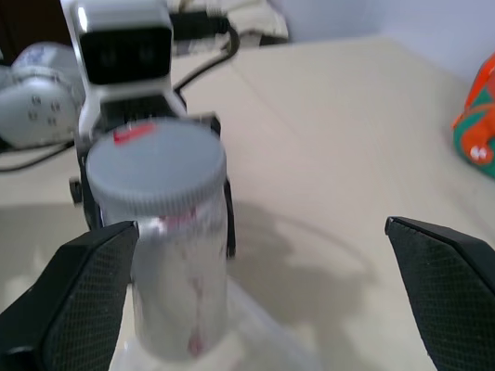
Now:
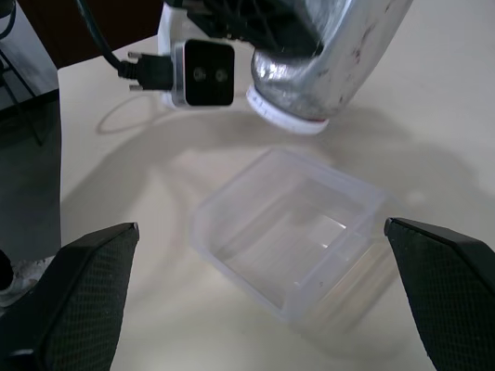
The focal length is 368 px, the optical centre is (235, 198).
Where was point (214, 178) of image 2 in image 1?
hidden
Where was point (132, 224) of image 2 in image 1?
on the gripper
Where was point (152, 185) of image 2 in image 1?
hidden
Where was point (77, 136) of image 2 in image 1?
[5, 177]
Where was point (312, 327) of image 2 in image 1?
out of view
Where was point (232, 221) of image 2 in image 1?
hidden
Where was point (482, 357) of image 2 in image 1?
on the gripper
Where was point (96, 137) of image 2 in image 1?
[27, 184]
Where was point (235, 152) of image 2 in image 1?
hidden
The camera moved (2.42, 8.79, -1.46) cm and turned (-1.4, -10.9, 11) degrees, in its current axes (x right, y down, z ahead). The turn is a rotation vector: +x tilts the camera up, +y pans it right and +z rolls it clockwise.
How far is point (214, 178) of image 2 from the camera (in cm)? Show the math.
Same point in image 1: hidden, so can't triangulate
Depth ≈ 36.0 cm
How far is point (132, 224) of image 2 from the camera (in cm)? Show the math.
Same point in image 1: it moves with the camera, so can't triangulate
Depth ≈ 10.2 cm
